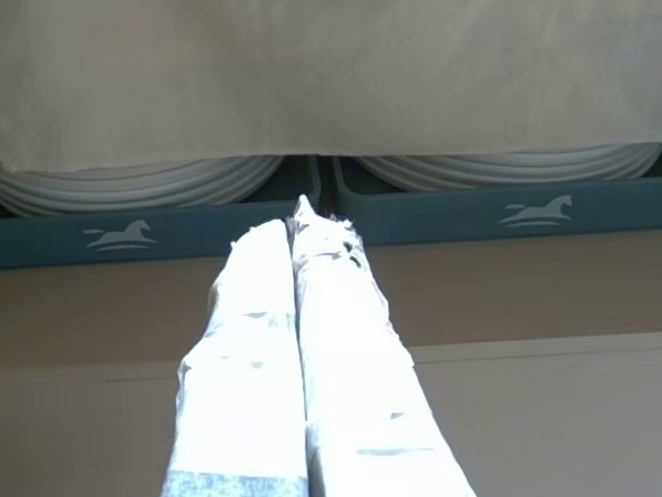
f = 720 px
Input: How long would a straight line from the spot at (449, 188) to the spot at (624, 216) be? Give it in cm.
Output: ~11.5 cm
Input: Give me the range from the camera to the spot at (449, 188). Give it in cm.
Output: ~45.1 cm
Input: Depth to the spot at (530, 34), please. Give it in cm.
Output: ~38.3 cm
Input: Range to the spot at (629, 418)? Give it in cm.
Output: ~46.1 cm
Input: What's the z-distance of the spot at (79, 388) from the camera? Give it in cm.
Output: ~39.2 cm
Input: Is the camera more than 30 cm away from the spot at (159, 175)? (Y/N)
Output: Y
